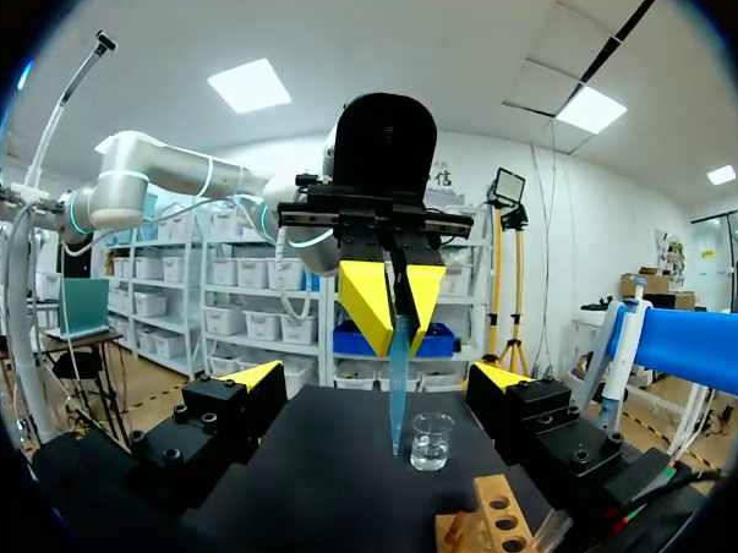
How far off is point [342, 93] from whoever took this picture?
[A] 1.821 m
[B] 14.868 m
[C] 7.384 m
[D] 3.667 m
[A] 1.821 m

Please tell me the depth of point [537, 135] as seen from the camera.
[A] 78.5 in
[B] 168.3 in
[A] 78.5 in

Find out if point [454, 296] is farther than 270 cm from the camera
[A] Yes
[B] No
[B] No

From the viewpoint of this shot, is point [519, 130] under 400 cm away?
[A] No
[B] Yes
[B] Yes

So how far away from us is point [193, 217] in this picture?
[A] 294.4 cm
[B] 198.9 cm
[B] 198.9 cm

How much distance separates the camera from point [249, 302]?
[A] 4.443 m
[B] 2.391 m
[B] 2.391 m

